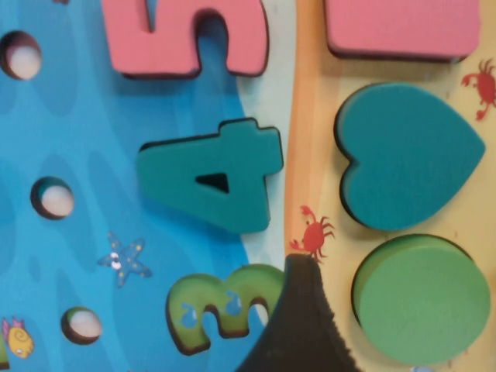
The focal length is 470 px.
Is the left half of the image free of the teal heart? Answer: yes
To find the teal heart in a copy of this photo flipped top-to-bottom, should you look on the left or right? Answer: right
